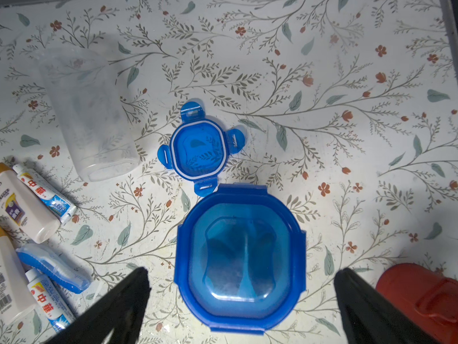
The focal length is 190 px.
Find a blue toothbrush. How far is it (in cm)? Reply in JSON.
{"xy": [53, 267], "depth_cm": 26.0}
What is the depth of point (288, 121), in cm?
29.0
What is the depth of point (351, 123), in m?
0.288
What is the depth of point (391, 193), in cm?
27.4
